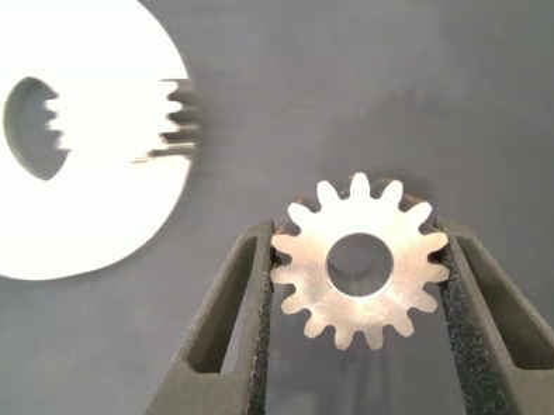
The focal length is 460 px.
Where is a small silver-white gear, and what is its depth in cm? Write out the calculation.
Pixel: (355, 215)
Endpoints: (359, 173), (359, 331)
Apparent span = 331 - 173 = 158 px
Physical span ~ 3.9 cm
Depth = focal length * physical span / apparent span = 460 * 3.9 / 158 = 11.4 cm
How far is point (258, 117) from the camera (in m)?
0.205
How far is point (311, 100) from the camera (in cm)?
20.1
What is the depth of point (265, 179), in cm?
20.8
